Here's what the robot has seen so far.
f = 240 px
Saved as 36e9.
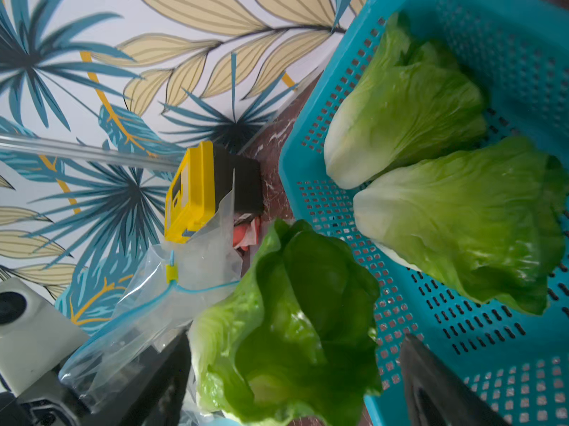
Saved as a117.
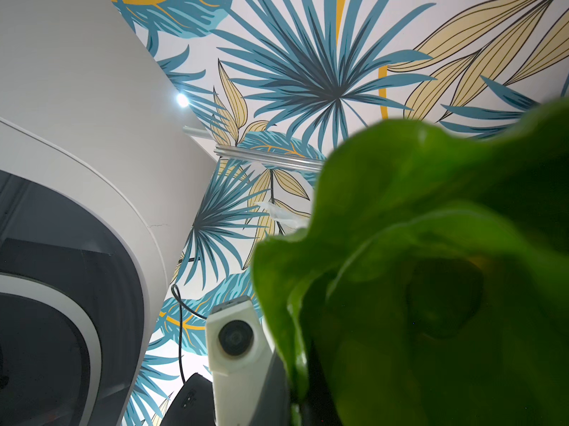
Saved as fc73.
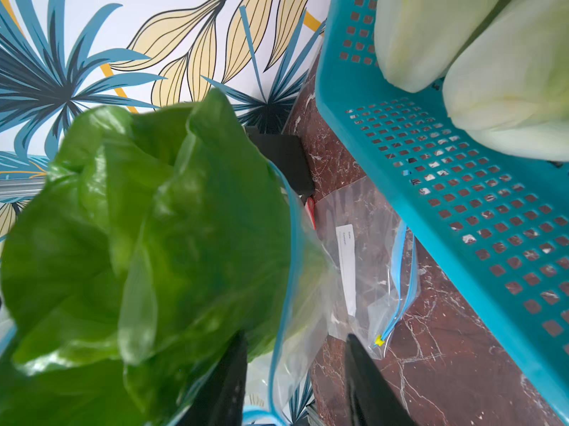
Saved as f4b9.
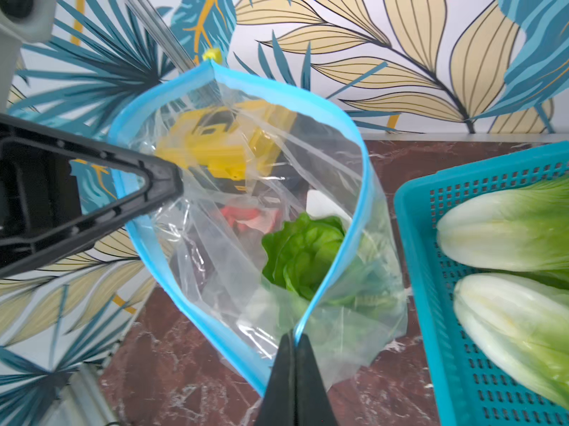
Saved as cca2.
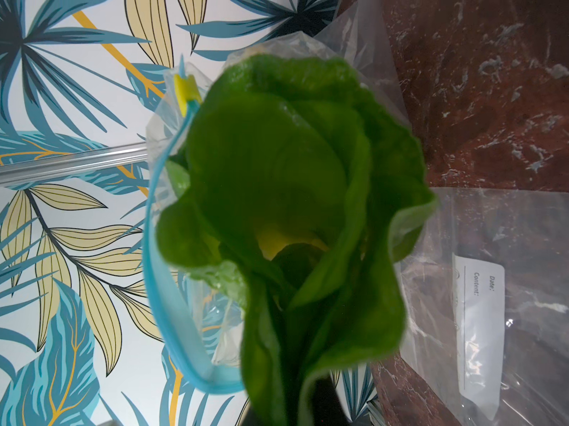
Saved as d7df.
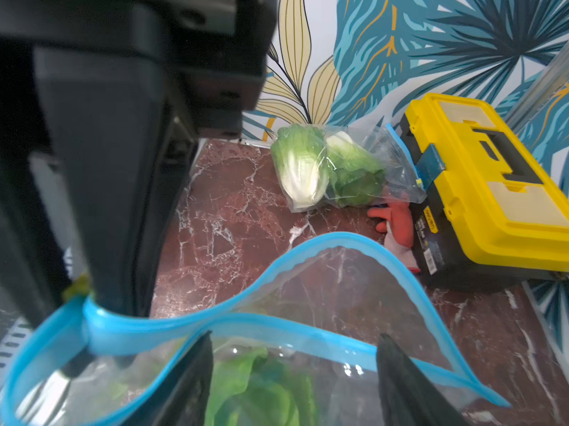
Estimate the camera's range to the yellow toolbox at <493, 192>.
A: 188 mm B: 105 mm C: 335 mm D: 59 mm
C: 335 mm
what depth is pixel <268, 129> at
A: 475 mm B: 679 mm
B: 679 mm
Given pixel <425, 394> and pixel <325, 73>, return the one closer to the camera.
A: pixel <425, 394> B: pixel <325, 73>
A: pixel <425, 394>
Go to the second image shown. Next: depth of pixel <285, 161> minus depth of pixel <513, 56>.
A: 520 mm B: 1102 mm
A: 520 mm
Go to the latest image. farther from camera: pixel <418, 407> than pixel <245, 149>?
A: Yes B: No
B: No
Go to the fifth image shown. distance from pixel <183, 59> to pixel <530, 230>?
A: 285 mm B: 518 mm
B: 518 mm
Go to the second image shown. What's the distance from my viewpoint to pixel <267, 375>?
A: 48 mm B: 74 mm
B: 74 mm
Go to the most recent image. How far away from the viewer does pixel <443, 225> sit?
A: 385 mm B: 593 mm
A: 385 mm
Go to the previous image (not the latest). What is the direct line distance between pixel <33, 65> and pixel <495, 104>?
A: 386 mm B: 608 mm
B: 608 mm
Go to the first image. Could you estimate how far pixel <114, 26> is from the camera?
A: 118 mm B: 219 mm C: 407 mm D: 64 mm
C: 407 mm
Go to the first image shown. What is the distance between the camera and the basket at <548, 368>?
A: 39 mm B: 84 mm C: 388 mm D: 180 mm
D: 180 mm
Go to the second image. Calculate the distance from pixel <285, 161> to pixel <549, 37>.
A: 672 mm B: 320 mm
A: 672 mm
